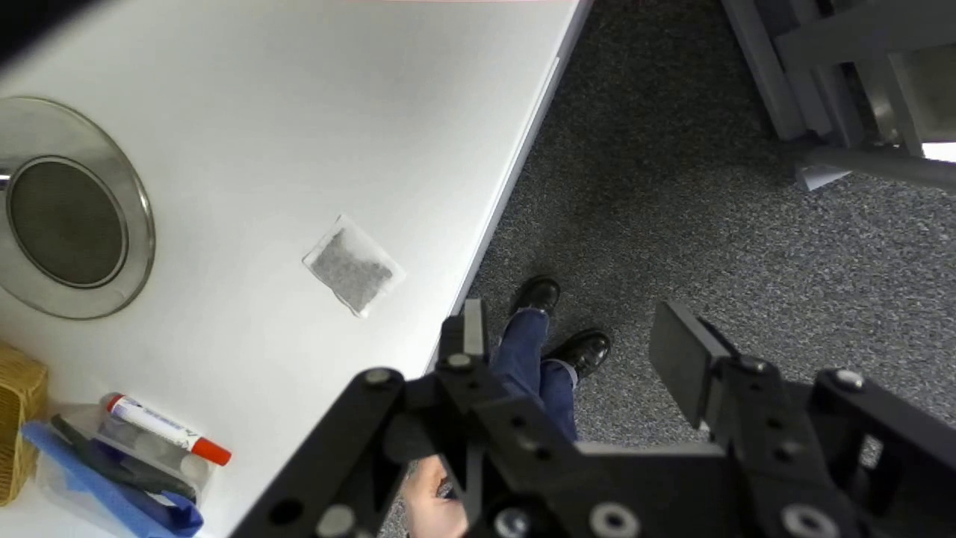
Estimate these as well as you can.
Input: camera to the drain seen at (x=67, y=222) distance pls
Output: 0.525 m, roughly.
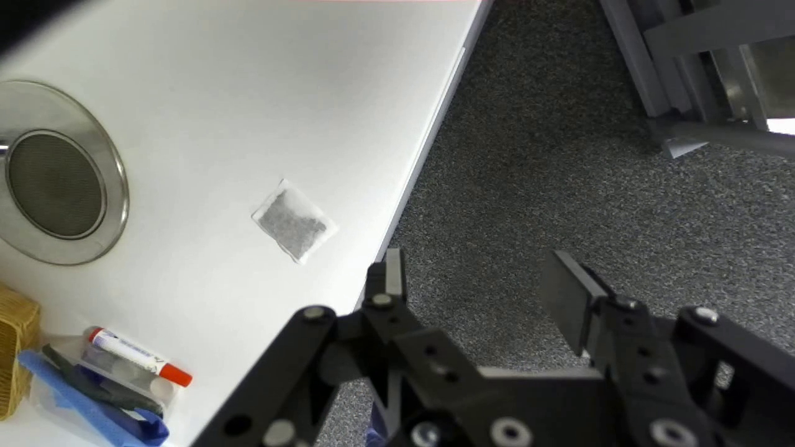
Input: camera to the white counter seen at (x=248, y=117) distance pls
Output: 0.468 m, roughly.
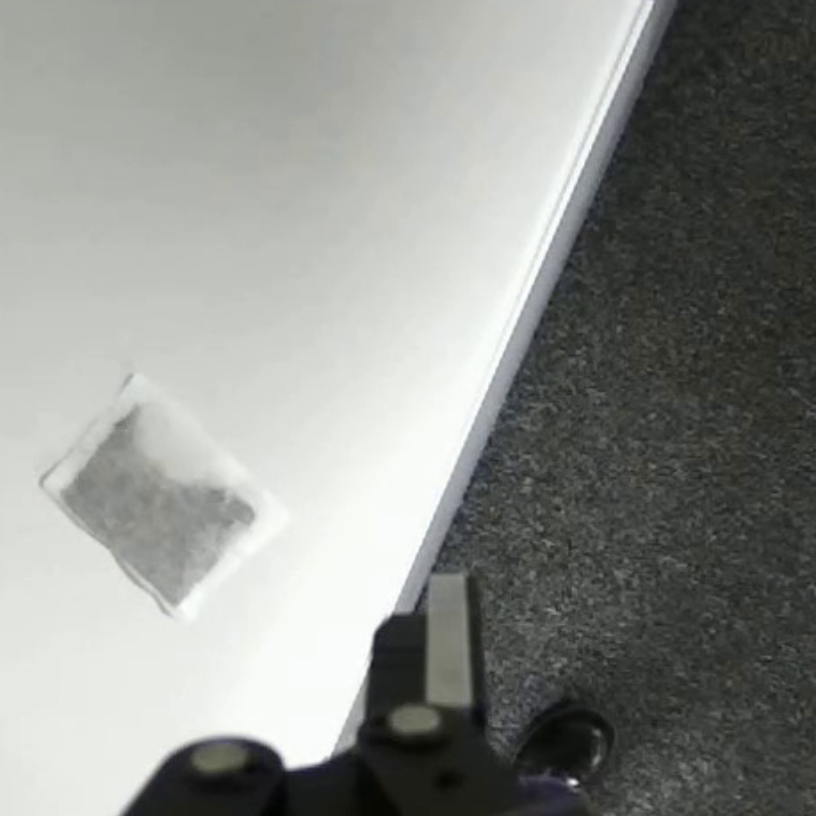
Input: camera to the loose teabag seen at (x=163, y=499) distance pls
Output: 0.494 m, roughly.
